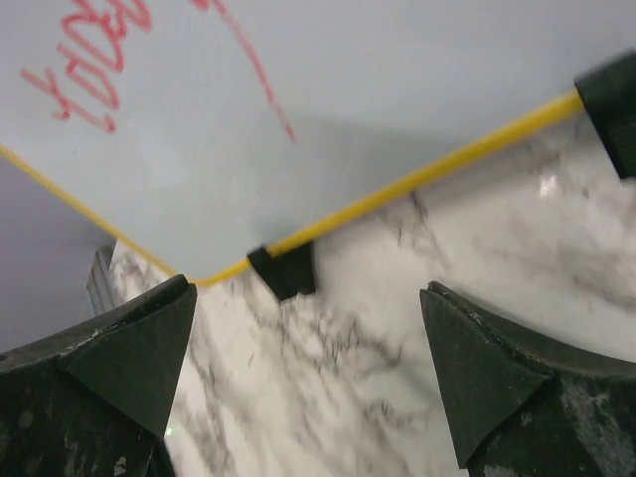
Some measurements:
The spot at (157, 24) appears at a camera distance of 13.0 centimeters.
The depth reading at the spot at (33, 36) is 14.9 centimeters.
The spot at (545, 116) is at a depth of 11.3 centimeters.
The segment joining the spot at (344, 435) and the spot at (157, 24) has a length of 19.0 centimeters.
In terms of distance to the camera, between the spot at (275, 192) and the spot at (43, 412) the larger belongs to the spot at (275, 192).
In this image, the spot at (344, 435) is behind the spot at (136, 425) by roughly 8.0 centimeters.
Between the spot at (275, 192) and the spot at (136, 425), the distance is 10.3 centimeters.
